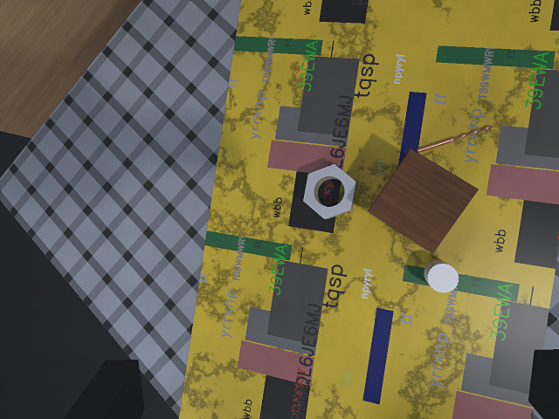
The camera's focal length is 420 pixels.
> At what distance from the camera does the surface at x=114, y=349 appear? Tell me briefly.
Roughly 1.17 m from the viewpoint.
> which one closer to camera, the block at x=422, y=200 or the nut at x=316, y=183? Tell me briefly.
Should be the block.
> Give me the depth of the cap at x=441, y=276. Answer in a sentence.
That's 0.30 m.
